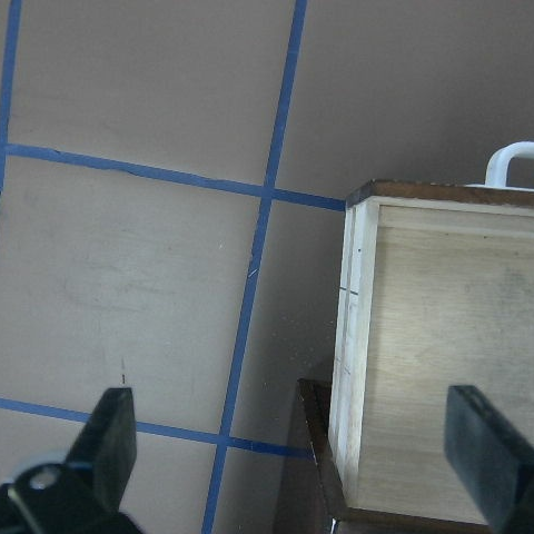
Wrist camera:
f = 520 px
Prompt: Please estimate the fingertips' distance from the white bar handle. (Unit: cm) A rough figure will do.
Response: roughly 29 cm

